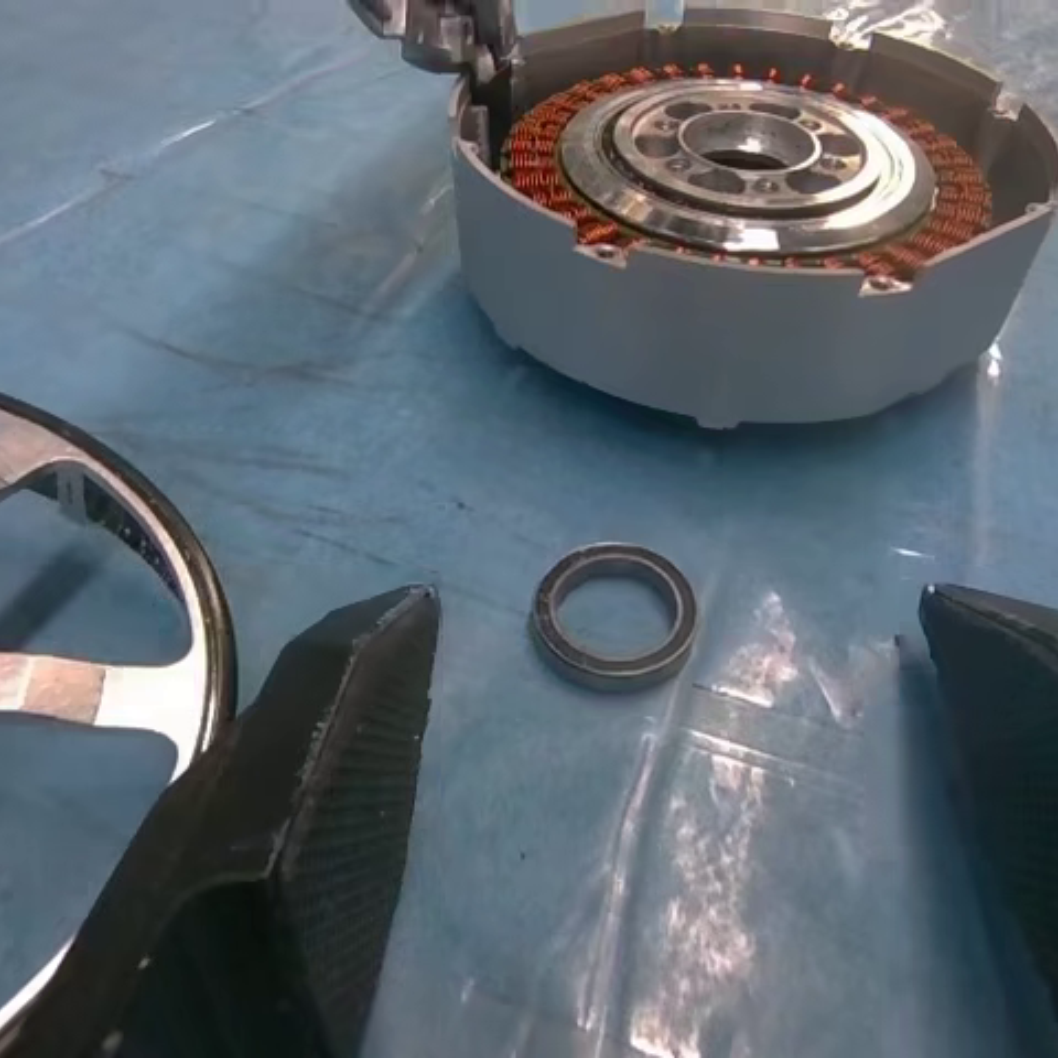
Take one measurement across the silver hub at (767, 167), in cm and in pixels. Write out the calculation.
Physical size ≈ 6.0 cm
Opposite edges: (560, 154), (933, 179)
Size in pixels = √((933 - 560)² + (179 - 154)²) = 374 px
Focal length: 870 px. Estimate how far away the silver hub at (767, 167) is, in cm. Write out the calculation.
Depth = focal length × physical size / size in pixels = 870 × 6.0 / 374 = 14.0 cm
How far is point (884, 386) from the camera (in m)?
0.123
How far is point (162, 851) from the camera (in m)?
0.068
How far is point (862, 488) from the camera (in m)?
0.125
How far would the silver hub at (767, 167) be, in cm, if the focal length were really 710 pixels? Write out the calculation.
Depth = focal length × physical size / size in pixels = 710 × 6.0 / 374 = 11.4 cm
